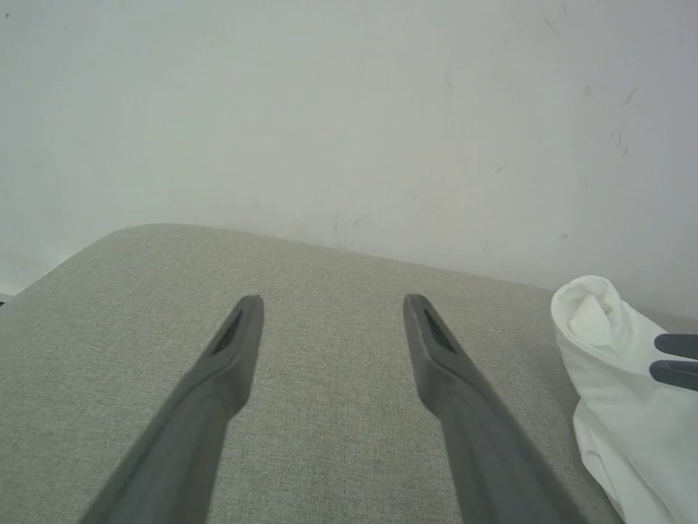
camera depth of the garment (inches): 9.0
